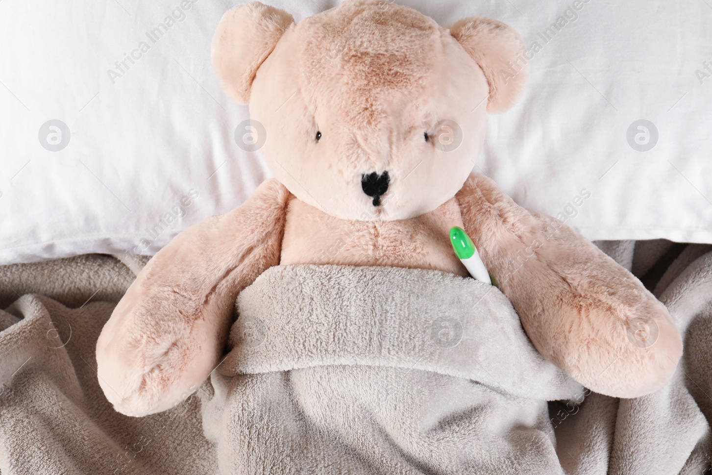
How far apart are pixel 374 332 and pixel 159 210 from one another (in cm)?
41

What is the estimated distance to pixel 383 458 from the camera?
23.0 inches

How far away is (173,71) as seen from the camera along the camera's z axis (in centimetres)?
76

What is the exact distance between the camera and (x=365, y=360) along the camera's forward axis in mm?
578

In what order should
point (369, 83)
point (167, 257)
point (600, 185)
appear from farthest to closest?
point (600, 185), point (167, 257), point (369, 83)

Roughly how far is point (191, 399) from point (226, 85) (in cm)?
46

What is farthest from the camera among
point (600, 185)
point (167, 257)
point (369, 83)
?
point (600, 185)

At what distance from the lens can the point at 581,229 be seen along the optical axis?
80cm

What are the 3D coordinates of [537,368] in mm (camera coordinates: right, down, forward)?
(225, 162, 658)

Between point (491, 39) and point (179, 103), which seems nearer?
point (491, 39)

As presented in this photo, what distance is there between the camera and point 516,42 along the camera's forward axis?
0.63 m

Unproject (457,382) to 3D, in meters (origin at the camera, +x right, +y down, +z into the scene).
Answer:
(0.12, 0.17, 0.61)

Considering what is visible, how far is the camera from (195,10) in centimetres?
76

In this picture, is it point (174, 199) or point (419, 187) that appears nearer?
point (419, 187)

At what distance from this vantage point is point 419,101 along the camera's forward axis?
22.2 inches

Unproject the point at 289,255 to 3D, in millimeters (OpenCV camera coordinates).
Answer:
(-85, 23, 670)

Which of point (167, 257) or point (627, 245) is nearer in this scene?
point (167, 257)

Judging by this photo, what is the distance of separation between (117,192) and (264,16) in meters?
0.35

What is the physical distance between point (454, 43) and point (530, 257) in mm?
279

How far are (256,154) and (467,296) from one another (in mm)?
388

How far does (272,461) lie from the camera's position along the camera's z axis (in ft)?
1.88

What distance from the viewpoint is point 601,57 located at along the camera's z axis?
0.75 meters

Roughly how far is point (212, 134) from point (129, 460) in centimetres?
47
